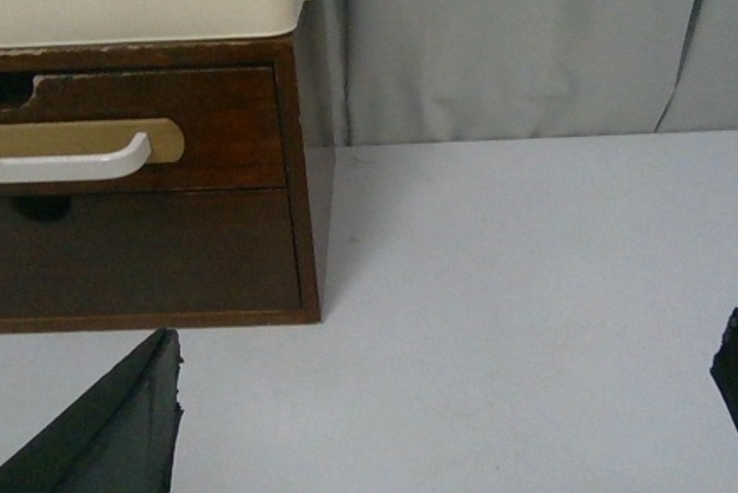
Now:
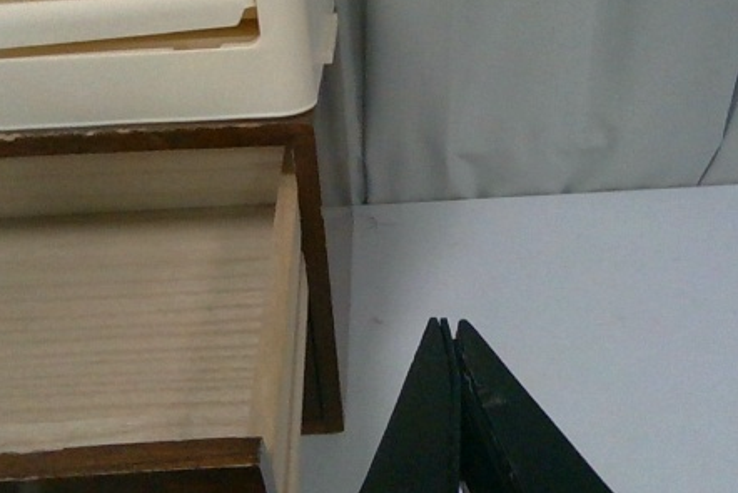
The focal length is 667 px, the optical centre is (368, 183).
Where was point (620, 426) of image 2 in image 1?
[565, 331]
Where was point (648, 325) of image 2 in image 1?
[598, 251]
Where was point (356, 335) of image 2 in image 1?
[337, 257]
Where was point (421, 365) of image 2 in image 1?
on the gripper
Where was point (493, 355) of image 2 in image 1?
on the gripper
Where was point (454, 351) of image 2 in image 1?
on the gripper
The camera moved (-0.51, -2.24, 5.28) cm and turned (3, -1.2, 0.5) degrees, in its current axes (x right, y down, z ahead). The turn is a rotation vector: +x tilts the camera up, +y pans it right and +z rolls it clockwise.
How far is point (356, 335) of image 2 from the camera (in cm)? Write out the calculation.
Match in image 1: (337, 257)
Lens distortion: small
Without the rotation = (337, 257) rotated by (-3, 1.2, -0.5) degrees = (352, 293)
Parallax in y = 293 - 335 = -42 px
Pixels from centre = 293 - 183 = 110 px
Depth = (focal length · move down - pixels from centre · move ahead) / parallax = (667 · (-2.24) - 110 · 5.28) / (-42) = (-1494.08 - 580.8) / (-42) = -2074.88 / (-42) = 49.4 cm
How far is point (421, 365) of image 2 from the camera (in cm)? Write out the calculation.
Match in image 1: it moves with the camera, so can't triangulate
Depth by eye ≈ 8.4 cm
